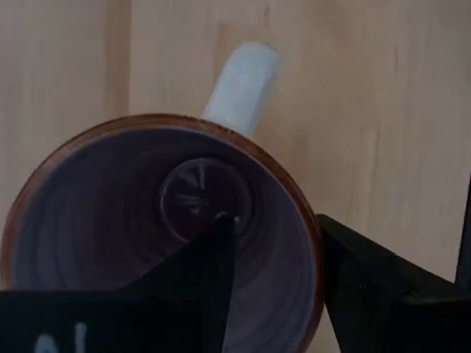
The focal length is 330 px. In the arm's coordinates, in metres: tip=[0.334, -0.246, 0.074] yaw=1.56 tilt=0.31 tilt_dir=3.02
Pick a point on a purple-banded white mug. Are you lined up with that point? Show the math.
Purple-banded white mug: pixel (160, 243)
Where the gripper would land: (261, 203)
Error right in the image ≈ -0.045 m
Error up in the image ≈ -0.008 m
Image right, in the arm's axes = (cos(yaw), sin(yaw)) = (cos(1.56), sin(1.56)) = (0.011, 1.000)
Image up, in the arm's axes = (-sin(yaw), cos(yaw)) = (-1.000, 0.011)
Move = error right * image right + error up * image up = -0.045 * (0.011, 1.000) + (-0.008) * (-1.000, 0.011) = (0.008, -0.045) m
New position = tip + move = (0.334, -0.246) + (0.008, -0.045) = (0.342, -0.291) m
Length of the move = sqrt(0.008^2 + (-0.045)^2) = 0.046 m
Lined up (within 0.02 m)? 0.046 >= 0.02, so no
